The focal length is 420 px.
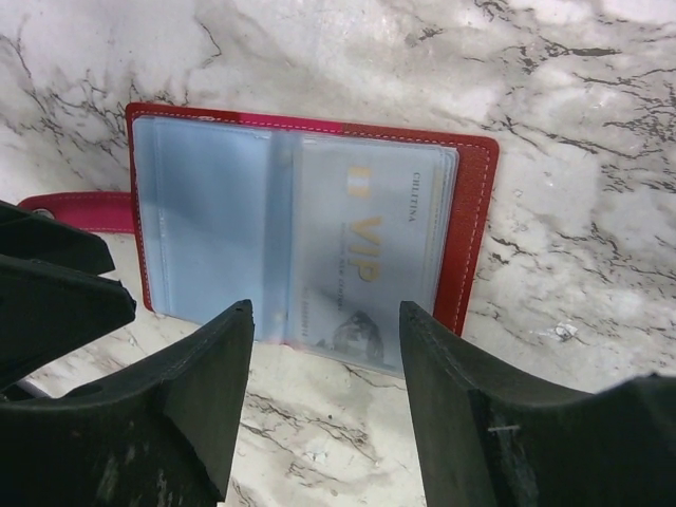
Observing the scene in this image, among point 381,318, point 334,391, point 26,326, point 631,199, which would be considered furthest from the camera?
point 334,391

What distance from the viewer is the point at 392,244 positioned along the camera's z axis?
0.518 feet

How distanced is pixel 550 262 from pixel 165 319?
188 millimetres

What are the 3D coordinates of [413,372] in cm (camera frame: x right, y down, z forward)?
(2.1, 3.3, 11.9)

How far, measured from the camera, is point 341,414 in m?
0.205

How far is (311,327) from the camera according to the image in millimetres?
184

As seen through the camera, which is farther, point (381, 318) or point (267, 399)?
point (267, 399)

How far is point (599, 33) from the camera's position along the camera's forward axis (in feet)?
0.418

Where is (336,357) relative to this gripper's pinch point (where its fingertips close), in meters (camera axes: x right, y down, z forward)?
(0.004, 0.026, 0.039)

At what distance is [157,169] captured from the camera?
0.179 m

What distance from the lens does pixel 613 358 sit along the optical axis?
157 millimetres

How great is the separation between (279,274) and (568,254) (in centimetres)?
11.4

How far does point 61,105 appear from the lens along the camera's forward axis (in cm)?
19.8

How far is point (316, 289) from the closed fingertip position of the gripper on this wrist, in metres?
0.028

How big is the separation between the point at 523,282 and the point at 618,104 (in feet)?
0.222

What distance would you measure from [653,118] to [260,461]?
239mm

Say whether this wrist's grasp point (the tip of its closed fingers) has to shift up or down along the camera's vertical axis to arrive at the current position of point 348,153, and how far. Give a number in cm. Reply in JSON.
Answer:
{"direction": "up", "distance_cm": 5.8}

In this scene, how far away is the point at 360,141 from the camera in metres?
0.155

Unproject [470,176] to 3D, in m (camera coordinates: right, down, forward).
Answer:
(0.046, -0.028, 0.147)

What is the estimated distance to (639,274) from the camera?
14.5 centimetres

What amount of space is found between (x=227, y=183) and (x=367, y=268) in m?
0.067

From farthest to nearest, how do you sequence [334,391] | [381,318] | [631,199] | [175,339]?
[175,339], [334,391], [381,318], [631,199]

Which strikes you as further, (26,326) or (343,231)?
(343,231)

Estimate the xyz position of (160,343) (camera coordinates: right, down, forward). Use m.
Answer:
(-0.101, 0.048, 0.229)

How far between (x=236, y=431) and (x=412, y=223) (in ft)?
0.302

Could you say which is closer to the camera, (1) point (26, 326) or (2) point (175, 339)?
(1) point (26, 326)

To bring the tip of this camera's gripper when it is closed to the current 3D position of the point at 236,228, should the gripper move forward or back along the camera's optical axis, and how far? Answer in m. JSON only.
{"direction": "forward", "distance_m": 0.028}
